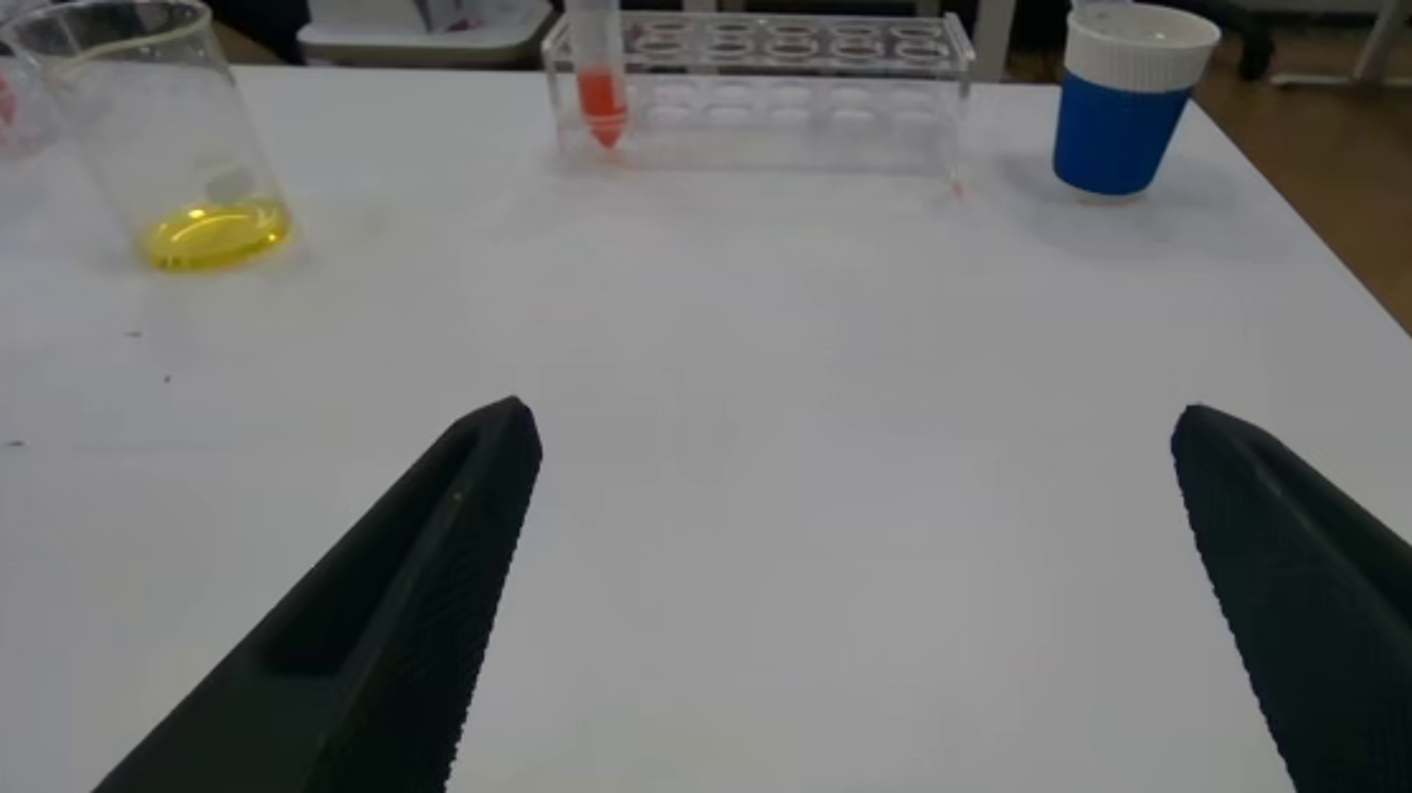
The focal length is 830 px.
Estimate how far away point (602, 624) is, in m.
0.27
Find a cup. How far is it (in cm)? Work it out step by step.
Pixel: (128, 62)
Edge pixels: (90, 167), (231, 77)
Size in pixels = sqrt((231 - 90)**2 + (167 - 77)**2) = 167 px
Real size ~ 7.5 cm
Depth = focal length * real size / size in pixels = 830 * 7.5 / 167 = 37.3 cm
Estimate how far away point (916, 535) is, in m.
0.30
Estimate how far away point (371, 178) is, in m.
0.49
